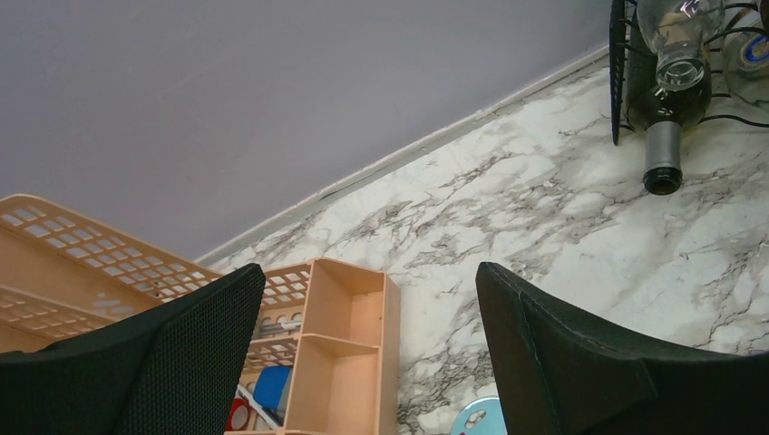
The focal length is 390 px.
camera depth of the bottle near (663, 112) (centimetres) = 37.2
the bottle near (663, 112) lateral side = right
